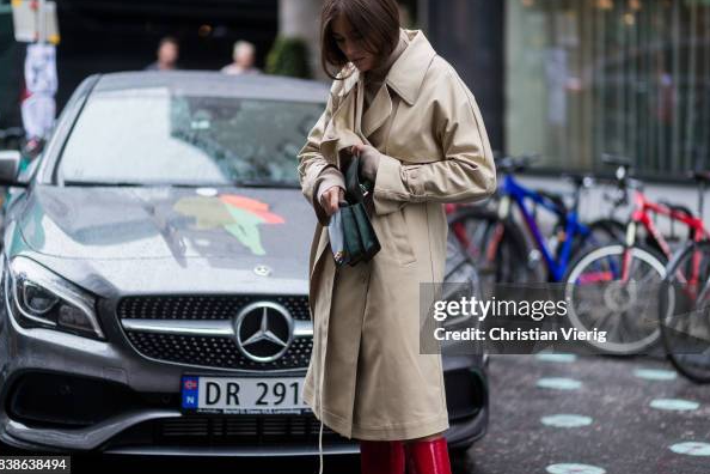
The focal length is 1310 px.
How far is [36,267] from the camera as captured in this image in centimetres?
452

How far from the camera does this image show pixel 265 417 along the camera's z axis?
435cm

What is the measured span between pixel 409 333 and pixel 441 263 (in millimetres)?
236

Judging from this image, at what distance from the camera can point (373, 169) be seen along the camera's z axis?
132 inches

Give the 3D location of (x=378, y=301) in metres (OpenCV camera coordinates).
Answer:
(0.06, 0.16, 3.36)

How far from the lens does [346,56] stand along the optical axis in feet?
11.2

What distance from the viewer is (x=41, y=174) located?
5425 millimetres

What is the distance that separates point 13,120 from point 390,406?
9.37 metres

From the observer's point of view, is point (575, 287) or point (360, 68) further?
point (575, 287)

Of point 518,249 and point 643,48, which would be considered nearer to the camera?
point 518,249

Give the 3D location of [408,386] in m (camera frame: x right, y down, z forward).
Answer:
(0.14, 0.38, 3.33)

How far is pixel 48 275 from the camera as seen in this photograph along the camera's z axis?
447 centimetres

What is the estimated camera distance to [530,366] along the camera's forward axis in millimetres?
7235

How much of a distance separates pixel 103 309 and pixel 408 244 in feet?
4.59

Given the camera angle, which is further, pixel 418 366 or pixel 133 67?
pixel 133 67

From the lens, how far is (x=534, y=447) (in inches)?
214

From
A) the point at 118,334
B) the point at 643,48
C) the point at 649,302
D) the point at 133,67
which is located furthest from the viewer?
the point at 133,67

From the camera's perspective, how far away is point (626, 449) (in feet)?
17.7

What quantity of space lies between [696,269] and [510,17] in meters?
7.18

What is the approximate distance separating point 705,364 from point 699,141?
5304 mm

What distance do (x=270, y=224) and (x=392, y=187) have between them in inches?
67.1

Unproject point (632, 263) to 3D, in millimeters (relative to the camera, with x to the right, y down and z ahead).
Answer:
(1509, 146, 7126)

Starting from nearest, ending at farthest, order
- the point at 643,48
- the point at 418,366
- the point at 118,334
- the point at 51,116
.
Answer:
the point at 418,366
the point at 118,334
the point at 51,116
the point at 643,48
